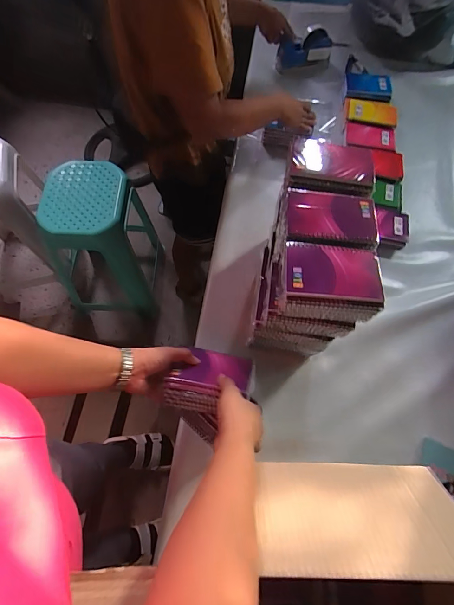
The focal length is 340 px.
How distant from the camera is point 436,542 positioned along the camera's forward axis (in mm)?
355

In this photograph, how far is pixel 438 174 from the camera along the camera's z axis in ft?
3.039

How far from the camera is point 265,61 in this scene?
3.543 feet

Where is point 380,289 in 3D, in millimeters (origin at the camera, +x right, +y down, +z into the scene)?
(204, -18, 456)

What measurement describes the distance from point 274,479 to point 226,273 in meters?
0.674

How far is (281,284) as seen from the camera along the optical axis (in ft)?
1.628

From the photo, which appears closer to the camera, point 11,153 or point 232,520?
point 232,520

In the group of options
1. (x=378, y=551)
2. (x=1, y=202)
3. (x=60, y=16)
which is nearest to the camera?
(x=378, y=551)

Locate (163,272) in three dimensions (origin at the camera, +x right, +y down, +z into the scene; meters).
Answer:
(-0.288, -0.138, 1.562)

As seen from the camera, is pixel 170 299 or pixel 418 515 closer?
pixel 418 515

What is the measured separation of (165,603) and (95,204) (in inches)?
42.72

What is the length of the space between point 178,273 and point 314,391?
3.397 ft

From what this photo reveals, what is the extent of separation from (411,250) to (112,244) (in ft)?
2.805

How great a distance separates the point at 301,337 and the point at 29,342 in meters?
0.392

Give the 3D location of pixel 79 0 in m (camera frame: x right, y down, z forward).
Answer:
(-0.490, -1.000, 1.137)

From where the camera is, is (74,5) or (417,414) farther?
(74,5)

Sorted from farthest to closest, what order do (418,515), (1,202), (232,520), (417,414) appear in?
(1,202)
(417,414)
(418,515)
(232,520)

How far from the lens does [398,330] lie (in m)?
0.726

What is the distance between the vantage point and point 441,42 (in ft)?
3.405

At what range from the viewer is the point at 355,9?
1.193 meters

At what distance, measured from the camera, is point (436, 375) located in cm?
70.1

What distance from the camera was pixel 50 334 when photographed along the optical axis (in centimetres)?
43.3

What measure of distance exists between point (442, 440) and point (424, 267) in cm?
38.1
